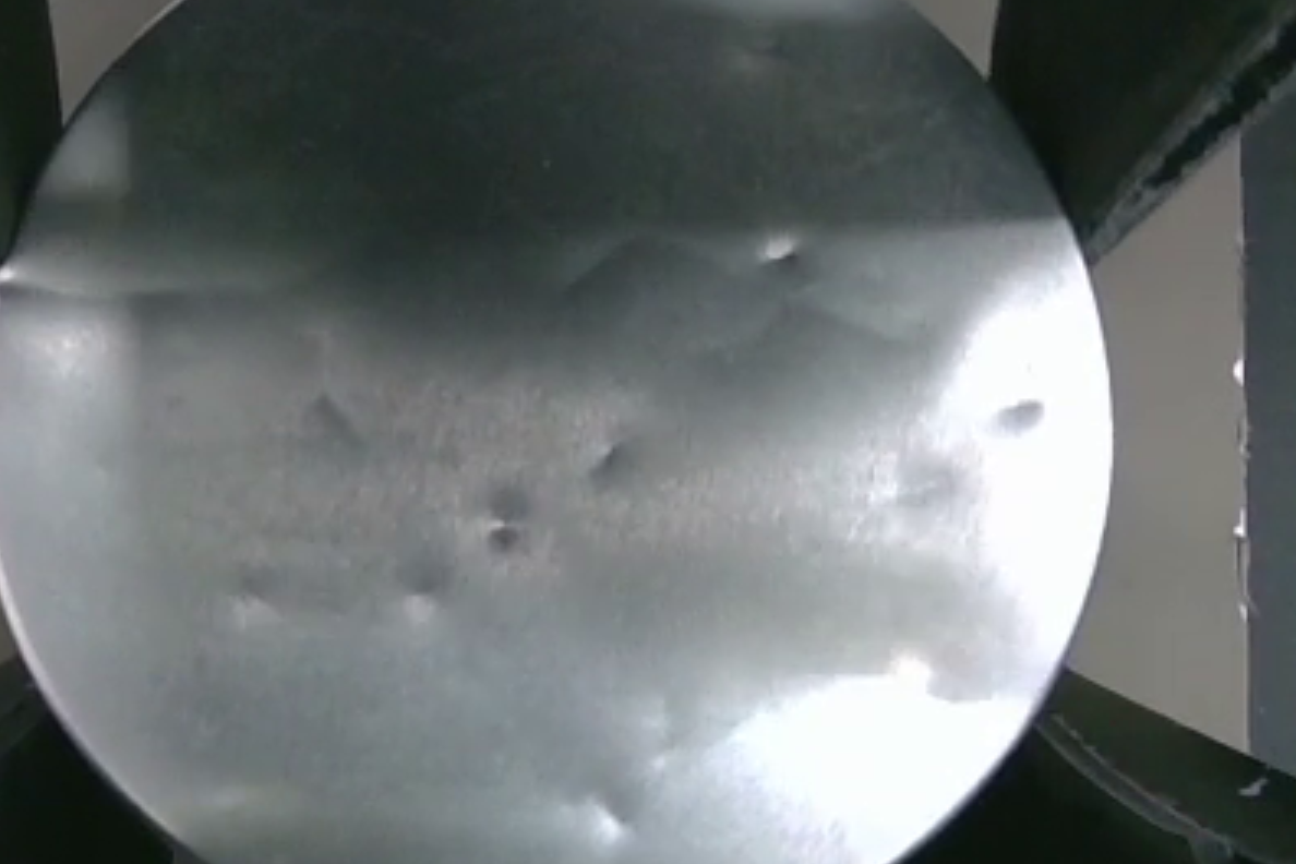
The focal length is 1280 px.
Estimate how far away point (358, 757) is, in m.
0.084
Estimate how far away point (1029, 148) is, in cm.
9.5
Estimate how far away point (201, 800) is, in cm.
8.4
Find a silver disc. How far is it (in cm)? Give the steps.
Location: (548, 397)
Edge pixels: (148, 31), (940, 822)
Span in pixels = sqrt((940 - 148)^2 + (822 - 31)^2) = 1119 px
Actual span: about 8.1 cm
Distance from the camera = focal length * actual span / span in pixels = 1280 * 8.1 / 1119 = 9.3 cm
